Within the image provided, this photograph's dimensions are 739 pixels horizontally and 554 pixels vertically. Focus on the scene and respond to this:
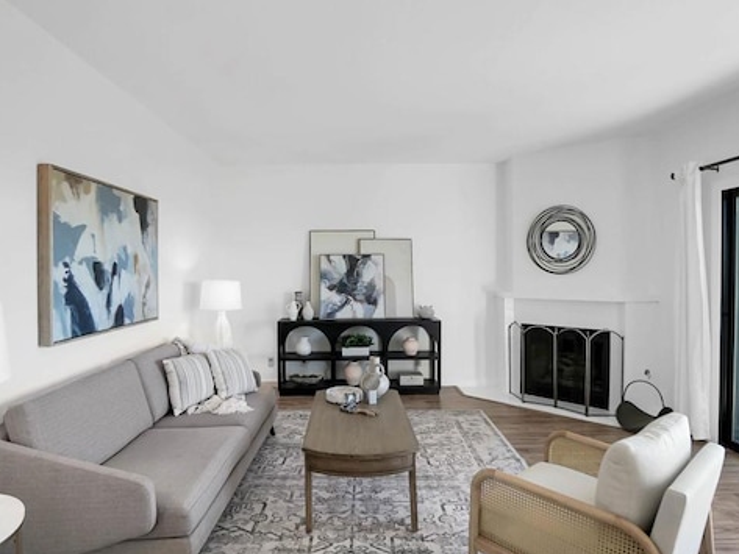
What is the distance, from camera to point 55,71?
2.31m

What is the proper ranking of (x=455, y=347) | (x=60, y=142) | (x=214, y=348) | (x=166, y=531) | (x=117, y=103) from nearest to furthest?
(x=166, y=531)
(x=60, y=142)
(x=117, y=103)
(x=214, y=348)
(x=455, y=347)

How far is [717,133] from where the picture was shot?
345 cm

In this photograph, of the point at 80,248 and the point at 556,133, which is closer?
the point at 80,248

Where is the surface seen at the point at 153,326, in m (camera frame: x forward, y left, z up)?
(3.50, 1.74, -0.40)

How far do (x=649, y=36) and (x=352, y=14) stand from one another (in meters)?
1.57

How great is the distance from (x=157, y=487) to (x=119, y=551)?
0.89 ft

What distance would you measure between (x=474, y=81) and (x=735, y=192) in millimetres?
2256

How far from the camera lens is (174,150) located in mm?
3844

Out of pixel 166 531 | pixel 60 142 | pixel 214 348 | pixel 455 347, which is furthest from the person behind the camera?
pixel 455 347

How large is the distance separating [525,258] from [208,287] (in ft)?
10.7

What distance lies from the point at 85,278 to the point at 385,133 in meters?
2.63

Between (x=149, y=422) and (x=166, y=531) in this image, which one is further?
(x=149, y=422)

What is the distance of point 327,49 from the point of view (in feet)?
7.82

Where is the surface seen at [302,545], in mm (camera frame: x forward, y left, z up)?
(2279, 350, -1383)

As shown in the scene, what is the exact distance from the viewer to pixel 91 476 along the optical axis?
1.79 m

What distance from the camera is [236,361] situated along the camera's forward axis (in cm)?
339

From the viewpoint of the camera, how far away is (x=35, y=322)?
2.22 metres

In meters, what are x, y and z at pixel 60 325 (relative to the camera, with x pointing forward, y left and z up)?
(2.34, 1.68, -0.26)

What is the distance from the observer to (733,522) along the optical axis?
254 cm

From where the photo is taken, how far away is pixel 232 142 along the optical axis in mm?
4164

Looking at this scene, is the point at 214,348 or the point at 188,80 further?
the point at 214,348

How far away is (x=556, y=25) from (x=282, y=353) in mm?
3825
